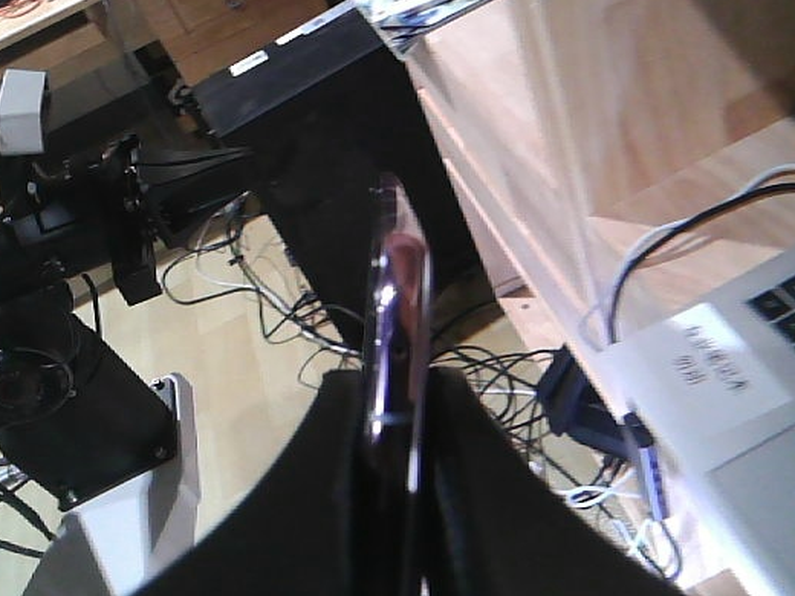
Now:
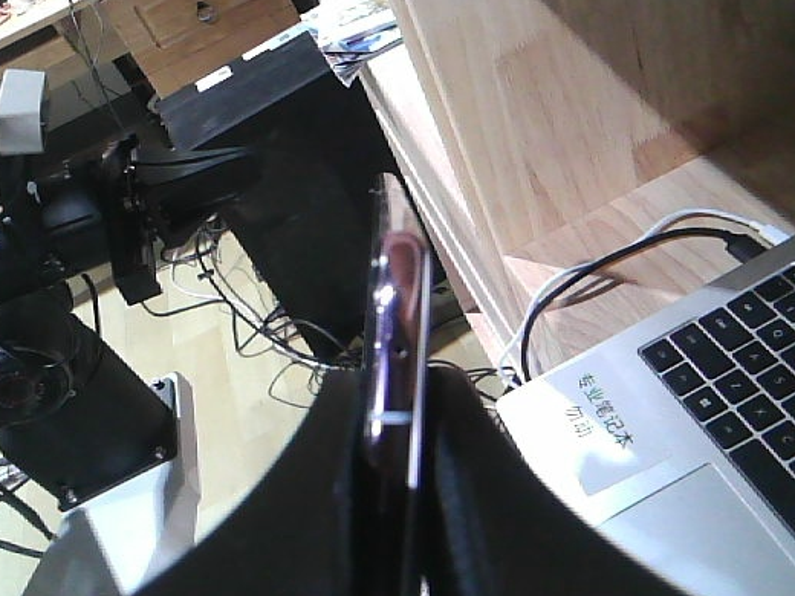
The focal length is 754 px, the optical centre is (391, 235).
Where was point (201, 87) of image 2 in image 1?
[235, 72]
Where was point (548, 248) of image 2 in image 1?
[636, 208]
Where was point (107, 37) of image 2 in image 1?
[137, 23]
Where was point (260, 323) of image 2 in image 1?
[288, 310]
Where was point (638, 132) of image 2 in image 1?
[730, 90]
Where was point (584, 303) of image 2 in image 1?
[679, 259]
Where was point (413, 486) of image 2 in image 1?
moved
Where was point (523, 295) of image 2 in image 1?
[610, 256]
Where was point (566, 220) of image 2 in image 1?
[653, 181]
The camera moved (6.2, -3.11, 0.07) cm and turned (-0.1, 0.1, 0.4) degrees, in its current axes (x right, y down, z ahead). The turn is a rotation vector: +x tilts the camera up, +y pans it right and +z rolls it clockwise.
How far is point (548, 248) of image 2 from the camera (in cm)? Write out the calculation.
Same point in image 1: (636, 208)
Lens distortion: small
Without the rotation = (636, 208) rotated by (0.1, -0.1, -0.4) degrees = (634, 205)
Shift in x = 634 − 548 = 86 px
Pixels from centre = 634 − 391 = 243 px
Depth = (focal length × move right − pixels from centre × move ahead) / shift = (754 × 6.2 − 243 × 0.07) / 86 = (4674.8 − 17.01) / 86 = 4657.79 / 86 = 54.2 cm
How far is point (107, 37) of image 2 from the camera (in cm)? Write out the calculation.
Same point in image 1: (137, 23)
Lens distortion: small
Without the rotation = (137, 23) rotated by (0.1, -0.1, -0.4) degrees = (134, 23)
Shift in x = 134 − 107 = 27 px
Pixels from centre = 134 − 391 = -257 px
Depth = (focal length × move right − pixels from centre × move ahead) / shift = (754 × 6.2 − (-257) × 0.07) / 27 = (4674.8 − (-17.99)) / 27 = 4692.79 / 27 = 173.8 cm
